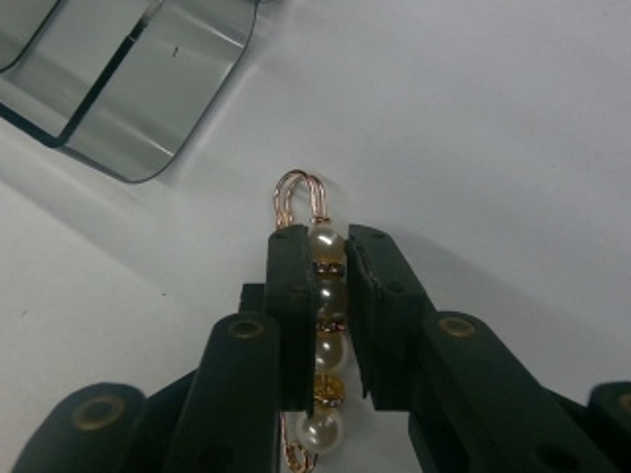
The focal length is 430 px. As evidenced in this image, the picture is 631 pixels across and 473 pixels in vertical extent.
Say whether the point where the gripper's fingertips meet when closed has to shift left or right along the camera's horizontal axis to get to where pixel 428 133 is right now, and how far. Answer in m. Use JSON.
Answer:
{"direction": "right", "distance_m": 0.029}

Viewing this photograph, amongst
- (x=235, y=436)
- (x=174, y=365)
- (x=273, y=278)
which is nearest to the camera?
(x=235, y=436)

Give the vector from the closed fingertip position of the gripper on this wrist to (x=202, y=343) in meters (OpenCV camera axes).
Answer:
(-0.033, 0.023, 0.002)

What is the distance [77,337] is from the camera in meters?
0.12

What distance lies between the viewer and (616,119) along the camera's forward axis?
0.391 ft

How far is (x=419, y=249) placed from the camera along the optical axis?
116 mm

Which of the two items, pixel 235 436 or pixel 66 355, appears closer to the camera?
pixel 235 436

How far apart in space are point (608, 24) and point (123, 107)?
130mm

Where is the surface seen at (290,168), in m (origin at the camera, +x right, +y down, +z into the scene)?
(-0.007, -0.019, 0.120)

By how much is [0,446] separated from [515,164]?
0.16 metres

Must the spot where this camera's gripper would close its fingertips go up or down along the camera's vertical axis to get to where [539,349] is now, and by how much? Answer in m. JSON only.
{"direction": "down", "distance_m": 0.023}

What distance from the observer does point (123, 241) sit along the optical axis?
4.69 inches

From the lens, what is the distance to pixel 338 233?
10.7 cm

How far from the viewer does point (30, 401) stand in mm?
115

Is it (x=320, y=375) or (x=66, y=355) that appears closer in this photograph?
(x=320, y=375)

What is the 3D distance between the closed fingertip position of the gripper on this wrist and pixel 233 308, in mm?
28

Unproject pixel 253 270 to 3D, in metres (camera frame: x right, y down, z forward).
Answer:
(-0.017, 0.009, 0.117)

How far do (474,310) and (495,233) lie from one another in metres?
0.02

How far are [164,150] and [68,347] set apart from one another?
62 mm

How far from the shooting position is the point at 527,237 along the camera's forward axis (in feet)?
0.38

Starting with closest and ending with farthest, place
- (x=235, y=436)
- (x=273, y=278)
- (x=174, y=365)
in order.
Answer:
(x=235, y=436), (x=273, y=278), (x=174, y=365)

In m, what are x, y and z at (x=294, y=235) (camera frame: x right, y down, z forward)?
(-0.005, 0.000, 0.094)

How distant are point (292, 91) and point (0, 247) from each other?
0.10 m

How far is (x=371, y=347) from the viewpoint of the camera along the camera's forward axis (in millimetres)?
78

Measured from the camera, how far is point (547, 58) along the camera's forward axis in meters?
0.12

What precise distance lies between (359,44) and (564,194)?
0.07 m

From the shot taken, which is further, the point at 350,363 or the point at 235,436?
the point at 350,363
